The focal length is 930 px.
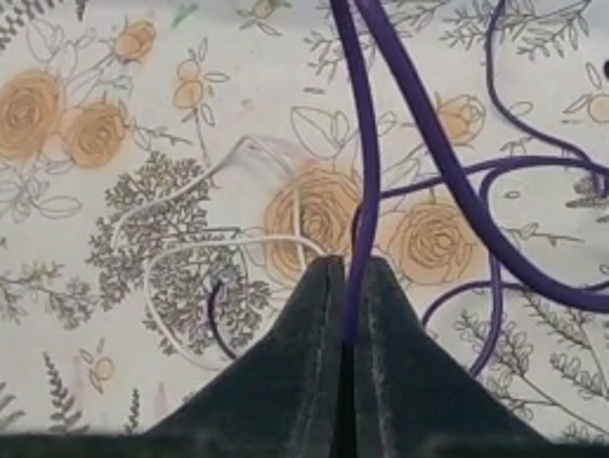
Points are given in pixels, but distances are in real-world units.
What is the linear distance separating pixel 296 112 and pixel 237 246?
0.050 meters

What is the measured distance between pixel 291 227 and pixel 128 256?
6.6 cm

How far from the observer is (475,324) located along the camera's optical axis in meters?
0.271

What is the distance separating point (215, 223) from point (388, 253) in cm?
6.6

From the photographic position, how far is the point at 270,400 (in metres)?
0.089

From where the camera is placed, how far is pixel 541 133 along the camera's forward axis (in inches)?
10.87

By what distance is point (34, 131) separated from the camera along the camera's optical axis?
0.375 metres

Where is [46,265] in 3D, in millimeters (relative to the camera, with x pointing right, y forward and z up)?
(-96, 354, -13)

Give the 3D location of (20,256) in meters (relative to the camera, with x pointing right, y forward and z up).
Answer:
(-0.108, 0.361, -0.010)

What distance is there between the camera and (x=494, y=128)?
283 mm

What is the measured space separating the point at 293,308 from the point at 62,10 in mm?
303

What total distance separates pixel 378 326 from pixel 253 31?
0.243 meters

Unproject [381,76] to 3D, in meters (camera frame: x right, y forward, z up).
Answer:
(0.026, 0.308, 0.051)

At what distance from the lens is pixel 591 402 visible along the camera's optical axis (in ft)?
0.822

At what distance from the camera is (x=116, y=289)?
33.6cm

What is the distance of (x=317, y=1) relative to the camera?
32.8 centimetres

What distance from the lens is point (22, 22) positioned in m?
0.396

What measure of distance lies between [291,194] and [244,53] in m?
0.061
